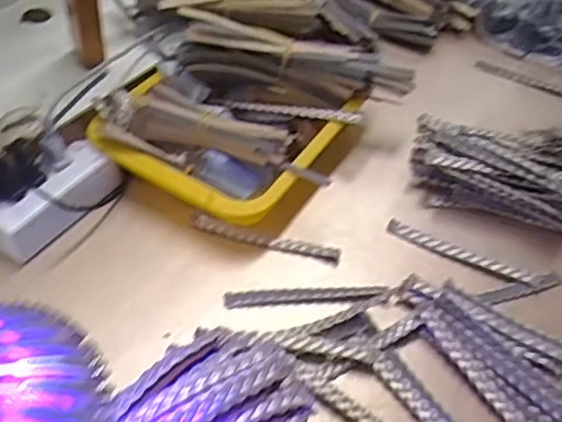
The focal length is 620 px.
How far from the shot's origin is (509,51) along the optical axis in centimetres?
79.3

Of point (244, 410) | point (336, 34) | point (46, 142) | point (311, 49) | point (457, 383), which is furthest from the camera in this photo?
point (336, 34)

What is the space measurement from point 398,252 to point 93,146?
29.2cm

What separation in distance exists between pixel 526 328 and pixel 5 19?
2.062ft

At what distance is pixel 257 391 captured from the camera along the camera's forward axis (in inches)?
11.92

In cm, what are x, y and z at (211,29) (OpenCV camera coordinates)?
(-6.9, -18.0, 62.1)

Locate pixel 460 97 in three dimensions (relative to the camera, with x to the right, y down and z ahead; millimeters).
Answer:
(218, -137, 766)

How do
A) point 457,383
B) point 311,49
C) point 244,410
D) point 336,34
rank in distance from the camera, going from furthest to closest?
point 336,34 > point 311,49 > point 457,383 > point 244,410

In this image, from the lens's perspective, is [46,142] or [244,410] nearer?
[244,410]

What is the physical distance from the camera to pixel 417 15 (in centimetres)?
81.5

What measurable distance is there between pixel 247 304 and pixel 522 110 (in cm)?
44.5

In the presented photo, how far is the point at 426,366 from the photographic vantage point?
47.4cm

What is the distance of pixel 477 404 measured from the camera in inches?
17.87

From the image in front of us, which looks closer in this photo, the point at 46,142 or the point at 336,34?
the point at 46,142

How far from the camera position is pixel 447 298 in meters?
0.496

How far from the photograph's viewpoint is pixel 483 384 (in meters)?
0.456

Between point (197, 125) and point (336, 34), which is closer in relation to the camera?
point (197, 125)

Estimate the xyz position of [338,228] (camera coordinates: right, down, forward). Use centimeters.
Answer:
(5.2, 1.6, 56.2)

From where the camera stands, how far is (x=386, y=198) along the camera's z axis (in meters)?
0.585

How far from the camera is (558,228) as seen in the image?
568mm

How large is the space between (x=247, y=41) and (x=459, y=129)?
224 mm

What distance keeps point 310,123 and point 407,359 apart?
0.251m

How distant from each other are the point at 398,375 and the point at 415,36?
18.48 inches
